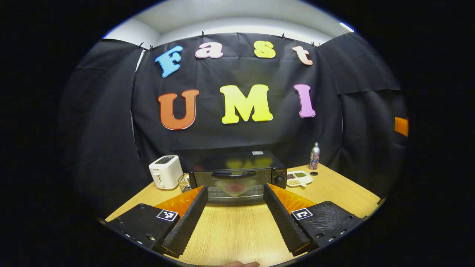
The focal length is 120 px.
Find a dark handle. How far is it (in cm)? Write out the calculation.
Location: (223, 175)
Edge pixels: (211, 176), (255, 174)
Size in pixels = sqrt((255 - 211)^2 + (176 - 174)^2) = 44 px
Actual size: about 13.3 cm
Depth = focal length * actual size / size in pixels = 120 * 13.3 / 44 = 36.3 cm
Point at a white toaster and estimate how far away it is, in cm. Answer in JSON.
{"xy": [165, 167], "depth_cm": 46.7}
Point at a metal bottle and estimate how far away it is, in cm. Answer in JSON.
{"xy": [315, 150], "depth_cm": 54.3}
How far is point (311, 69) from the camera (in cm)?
67.1
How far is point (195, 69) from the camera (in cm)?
71.6
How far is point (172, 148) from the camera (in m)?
0.736
